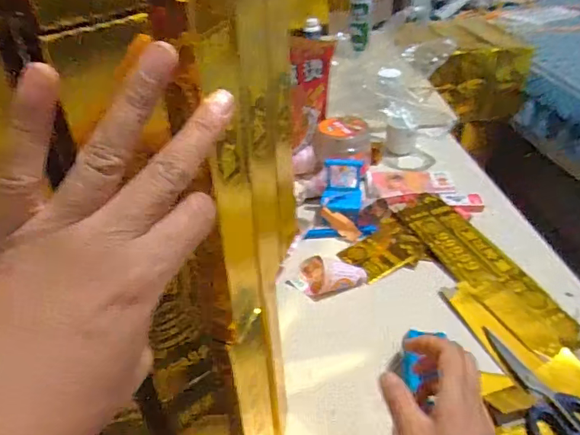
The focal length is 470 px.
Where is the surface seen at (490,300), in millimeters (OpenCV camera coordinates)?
(265, 111, 648)

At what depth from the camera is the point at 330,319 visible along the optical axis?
2.177 feet

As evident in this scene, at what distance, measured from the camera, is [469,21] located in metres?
1.874

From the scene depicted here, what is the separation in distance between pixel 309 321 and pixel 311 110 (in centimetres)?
43.4

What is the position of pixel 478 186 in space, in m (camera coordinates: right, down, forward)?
(0.333, -0.054, 0.862)

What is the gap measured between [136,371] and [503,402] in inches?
18.60

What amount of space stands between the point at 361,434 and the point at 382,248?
31.4 centimetres

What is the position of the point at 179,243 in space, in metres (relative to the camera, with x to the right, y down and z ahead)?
(-0.048, 0.011, 0.200)

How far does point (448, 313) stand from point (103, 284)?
1.803ft

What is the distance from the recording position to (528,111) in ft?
4.760

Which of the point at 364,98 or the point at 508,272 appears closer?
the point at 508,272

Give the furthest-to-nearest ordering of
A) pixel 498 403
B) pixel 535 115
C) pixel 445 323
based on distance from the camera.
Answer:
pixel 535 115 → pixel 445 323 → pixel 498 403

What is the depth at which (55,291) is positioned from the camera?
0.171m

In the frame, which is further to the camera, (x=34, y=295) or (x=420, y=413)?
(x=420, y=413)

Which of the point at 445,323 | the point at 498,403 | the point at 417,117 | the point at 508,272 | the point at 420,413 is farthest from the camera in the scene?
the point at 417,117

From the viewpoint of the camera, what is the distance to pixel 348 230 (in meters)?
0.774

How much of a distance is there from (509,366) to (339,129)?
0.498 metres

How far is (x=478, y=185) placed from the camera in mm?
864

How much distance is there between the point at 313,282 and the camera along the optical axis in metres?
0.698

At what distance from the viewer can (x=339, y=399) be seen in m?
0.550

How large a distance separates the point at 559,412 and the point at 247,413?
331 millimetres

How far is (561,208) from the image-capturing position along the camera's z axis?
4.624 feet

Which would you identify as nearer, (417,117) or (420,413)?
(420,413)
